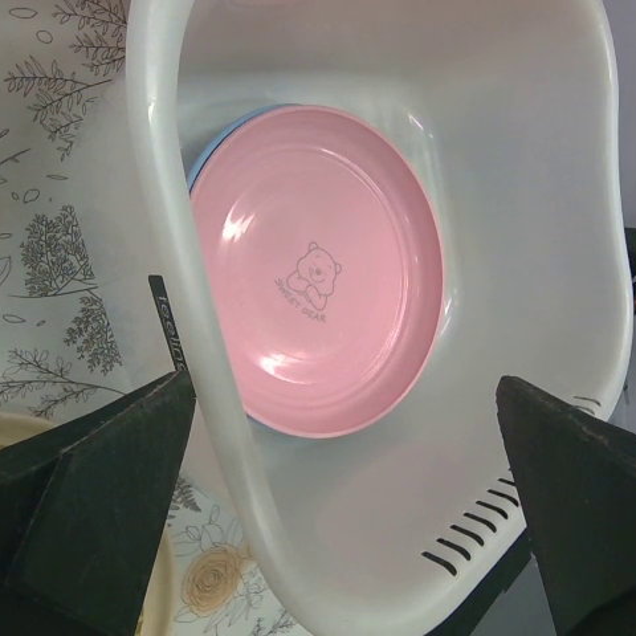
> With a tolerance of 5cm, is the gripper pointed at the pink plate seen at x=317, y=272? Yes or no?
no
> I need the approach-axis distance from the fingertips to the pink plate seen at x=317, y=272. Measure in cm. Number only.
15.7
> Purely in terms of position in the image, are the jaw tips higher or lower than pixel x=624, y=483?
higher
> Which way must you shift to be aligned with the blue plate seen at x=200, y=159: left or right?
left
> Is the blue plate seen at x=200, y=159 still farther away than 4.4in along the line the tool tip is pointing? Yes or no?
yes
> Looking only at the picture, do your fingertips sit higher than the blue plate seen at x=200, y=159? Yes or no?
no
